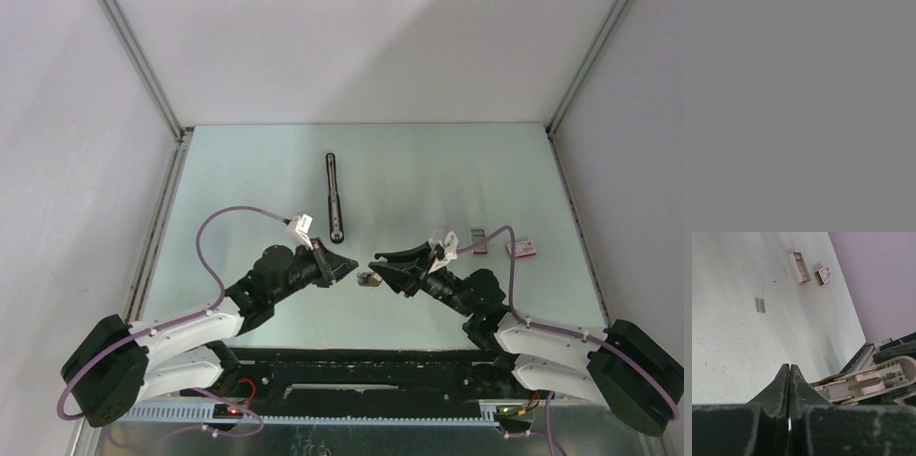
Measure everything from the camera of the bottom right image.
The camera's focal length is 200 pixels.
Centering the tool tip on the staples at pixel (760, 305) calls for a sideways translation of 5.2 cm left.
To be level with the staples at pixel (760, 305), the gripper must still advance 19.2 cm.
